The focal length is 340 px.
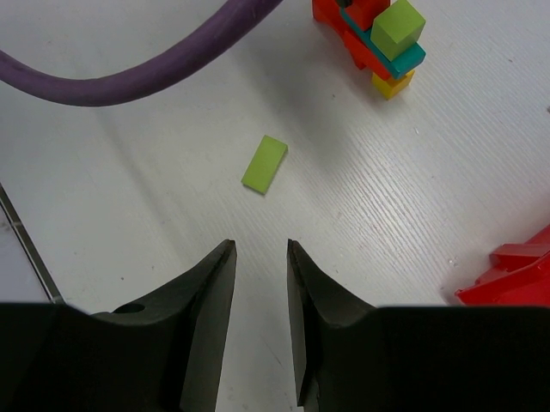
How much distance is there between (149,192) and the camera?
13.43 inches

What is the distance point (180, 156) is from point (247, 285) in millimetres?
145

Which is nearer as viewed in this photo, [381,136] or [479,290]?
[479,290]

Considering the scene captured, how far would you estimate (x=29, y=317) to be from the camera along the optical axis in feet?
0.110

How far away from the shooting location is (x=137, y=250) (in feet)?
1.106

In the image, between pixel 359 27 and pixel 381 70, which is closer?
pixel 359 27

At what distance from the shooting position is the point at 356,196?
308 millimetres

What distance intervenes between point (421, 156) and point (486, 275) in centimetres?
11.5

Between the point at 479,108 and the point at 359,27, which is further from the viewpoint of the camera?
the point at 479,108

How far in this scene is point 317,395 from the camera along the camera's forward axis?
7.4 cm

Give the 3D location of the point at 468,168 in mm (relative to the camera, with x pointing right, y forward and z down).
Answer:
(171, 295, -38)

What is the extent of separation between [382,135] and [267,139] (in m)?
0.107

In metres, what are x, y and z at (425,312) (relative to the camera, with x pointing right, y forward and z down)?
(0.015, 0.034, 0.010)

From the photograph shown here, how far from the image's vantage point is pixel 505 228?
286mm

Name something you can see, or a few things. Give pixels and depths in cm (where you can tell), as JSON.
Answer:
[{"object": "red bin", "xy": [511, 275], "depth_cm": 22.4}, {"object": "purple cable", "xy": [129, 77]}, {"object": "loose lime bar", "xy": [265, 164], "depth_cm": 31.5}]

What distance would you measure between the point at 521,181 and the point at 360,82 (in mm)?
166

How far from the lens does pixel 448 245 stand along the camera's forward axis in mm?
292

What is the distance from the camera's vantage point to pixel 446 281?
289mm
